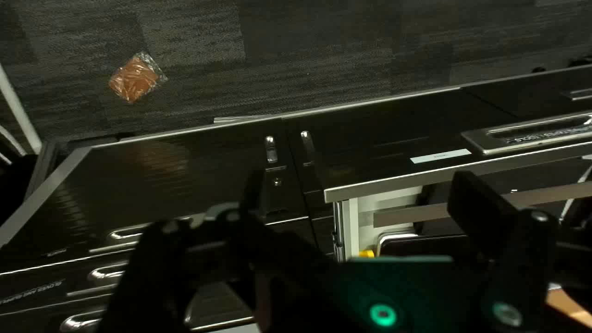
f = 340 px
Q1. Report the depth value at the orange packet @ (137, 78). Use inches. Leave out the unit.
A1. 47.2

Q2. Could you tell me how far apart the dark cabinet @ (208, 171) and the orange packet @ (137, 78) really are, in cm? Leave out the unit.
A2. 58.4

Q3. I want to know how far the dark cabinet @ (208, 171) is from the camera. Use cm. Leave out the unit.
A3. 85.8

